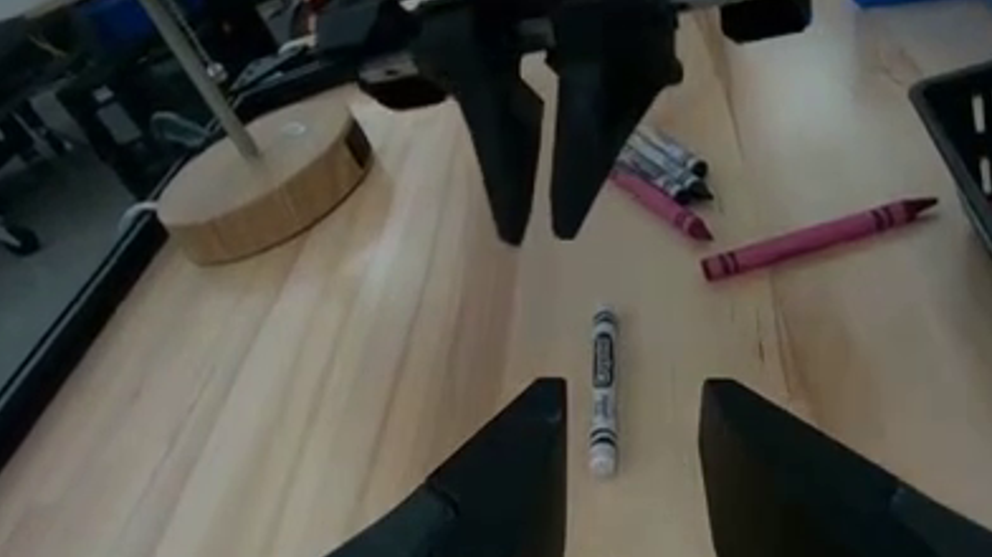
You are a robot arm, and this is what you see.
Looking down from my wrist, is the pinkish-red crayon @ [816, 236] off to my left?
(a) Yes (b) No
(b) No

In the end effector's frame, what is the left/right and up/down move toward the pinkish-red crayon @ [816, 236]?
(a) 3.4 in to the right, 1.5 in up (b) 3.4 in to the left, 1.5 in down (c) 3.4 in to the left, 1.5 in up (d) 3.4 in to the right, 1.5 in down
(d) 3.4 in to the right, 1.5 in down

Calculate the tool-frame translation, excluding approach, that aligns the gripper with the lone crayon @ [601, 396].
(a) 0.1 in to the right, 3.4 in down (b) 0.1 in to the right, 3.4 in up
(a) 0.1 in to the right, 3.4 in down

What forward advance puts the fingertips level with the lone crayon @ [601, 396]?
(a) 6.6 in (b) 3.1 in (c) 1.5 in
(a) 6.6 in

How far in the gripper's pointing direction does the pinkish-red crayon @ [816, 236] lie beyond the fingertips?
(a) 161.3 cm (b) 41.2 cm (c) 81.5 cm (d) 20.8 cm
(d) 20.8 cm

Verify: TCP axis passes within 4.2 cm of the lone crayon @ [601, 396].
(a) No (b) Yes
(a) No

